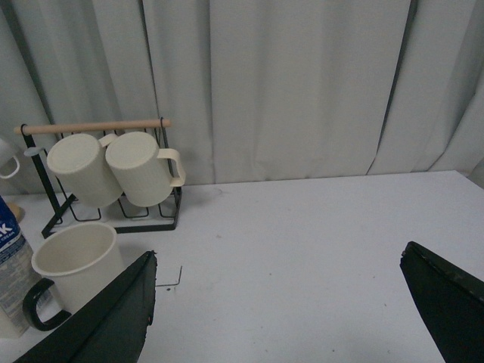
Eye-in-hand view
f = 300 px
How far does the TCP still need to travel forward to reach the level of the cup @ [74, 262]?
About 21.9cm
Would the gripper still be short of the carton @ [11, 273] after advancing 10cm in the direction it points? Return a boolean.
True
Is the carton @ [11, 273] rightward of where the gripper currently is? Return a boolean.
False
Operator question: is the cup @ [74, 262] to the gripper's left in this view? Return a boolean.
True
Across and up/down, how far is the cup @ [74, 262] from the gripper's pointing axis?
Left: 23.4cm, down: 22.1cm
